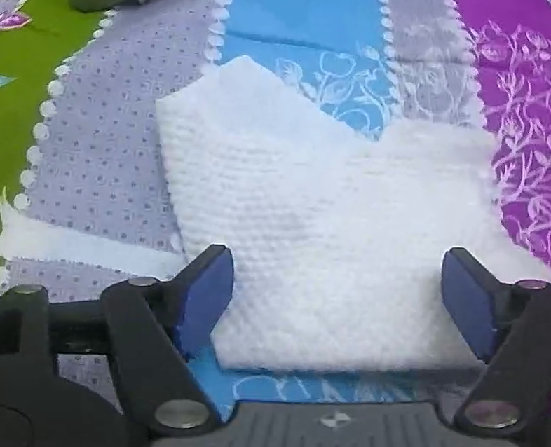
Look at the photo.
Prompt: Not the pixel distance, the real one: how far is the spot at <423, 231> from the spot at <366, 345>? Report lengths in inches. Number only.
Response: 2

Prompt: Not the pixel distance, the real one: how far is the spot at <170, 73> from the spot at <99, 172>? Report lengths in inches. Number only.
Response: 2

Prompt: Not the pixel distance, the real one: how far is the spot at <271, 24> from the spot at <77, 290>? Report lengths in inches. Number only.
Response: 6

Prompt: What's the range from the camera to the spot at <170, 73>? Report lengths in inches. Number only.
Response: 8

